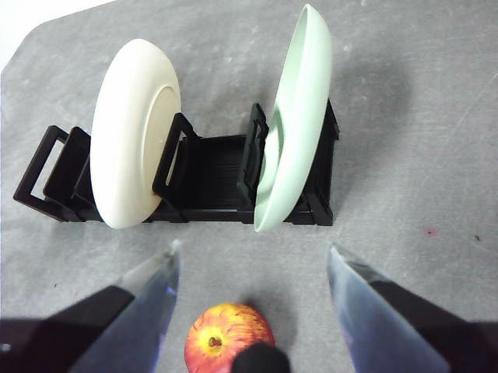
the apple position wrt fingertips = 2.2 centimeters left; 14.4 centimeters down; 9.9 centimeters forward
